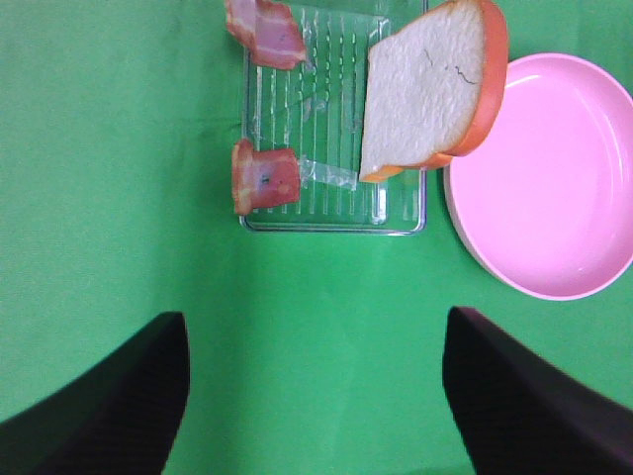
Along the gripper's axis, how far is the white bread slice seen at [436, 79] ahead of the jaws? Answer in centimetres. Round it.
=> Around 22 centimetres to go.
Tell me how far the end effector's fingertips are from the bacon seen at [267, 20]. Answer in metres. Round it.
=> I'd put it at 0.31 metres.
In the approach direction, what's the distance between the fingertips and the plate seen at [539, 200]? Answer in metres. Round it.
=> About 0.31 metres along the axis.
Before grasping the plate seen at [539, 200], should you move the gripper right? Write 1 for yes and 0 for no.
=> 1
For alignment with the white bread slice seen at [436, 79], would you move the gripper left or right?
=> From what I can see, right.
